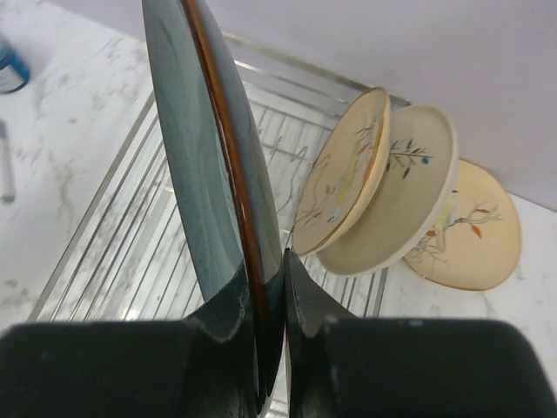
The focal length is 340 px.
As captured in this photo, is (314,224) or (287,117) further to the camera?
(287,117)

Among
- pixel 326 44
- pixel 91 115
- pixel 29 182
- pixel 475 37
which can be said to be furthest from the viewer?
pixel 91 115

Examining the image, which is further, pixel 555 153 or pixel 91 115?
pixel 91 115

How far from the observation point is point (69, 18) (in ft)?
1.754

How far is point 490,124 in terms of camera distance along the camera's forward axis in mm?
434

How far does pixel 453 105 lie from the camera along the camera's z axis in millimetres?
429

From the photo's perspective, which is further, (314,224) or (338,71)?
(338,71)

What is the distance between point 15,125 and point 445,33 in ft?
1.819

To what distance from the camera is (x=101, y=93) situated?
1.640 feet

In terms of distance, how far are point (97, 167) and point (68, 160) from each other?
0.040m

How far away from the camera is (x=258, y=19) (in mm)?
420

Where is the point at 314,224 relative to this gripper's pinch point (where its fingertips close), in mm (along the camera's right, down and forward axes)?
(45, -4, 243)

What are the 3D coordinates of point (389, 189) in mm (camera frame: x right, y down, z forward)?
(115, -21, 349)

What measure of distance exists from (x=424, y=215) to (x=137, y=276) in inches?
13.37

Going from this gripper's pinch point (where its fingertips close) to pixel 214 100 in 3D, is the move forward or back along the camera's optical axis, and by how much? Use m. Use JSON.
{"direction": "back", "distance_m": 0.043}

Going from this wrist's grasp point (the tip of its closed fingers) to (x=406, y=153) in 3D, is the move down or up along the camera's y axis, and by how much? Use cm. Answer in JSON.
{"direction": "up", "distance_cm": 7.9}

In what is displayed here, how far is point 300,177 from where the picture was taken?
0.498 meters

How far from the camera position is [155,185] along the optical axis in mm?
467

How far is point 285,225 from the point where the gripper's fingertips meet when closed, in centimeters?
32.2

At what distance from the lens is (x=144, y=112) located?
49.9 centimetres

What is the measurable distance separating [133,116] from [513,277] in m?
0.602

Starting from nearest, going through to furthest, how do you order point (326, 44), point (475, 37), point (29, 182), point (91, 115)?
point (475, 37) < point (326, 44) < point (29, 182) < point (91, 115)

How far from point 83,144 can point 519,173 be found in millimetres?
625

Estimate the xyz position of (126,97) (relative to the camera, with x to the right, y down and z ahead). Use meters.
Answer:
(-0.224, -0.168, 0.504)

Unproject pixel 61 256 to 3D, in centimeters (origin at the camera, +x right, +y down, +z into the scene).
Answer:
(-27.0, 5.8, 42.3)

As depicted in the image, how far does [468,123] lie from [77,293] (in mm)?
542

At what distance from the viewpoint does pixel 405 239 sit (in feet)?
0.975
